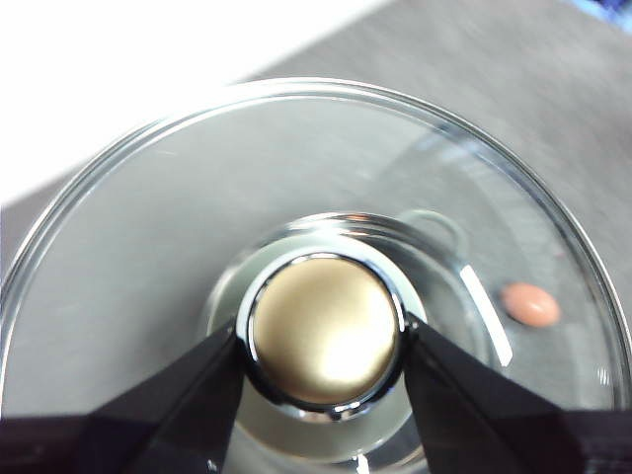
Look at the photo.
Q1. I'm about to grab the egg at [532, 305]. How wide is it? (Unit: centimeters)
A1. 5 centimeters

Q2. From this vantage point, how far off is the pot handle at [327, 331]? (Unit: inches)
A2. 4 inches

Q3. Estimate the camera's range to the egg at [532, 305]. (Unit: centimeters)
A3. 49 centimeters

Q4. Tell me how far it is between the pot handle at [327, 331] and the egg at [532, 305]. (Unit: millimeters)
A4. 447 millimeters

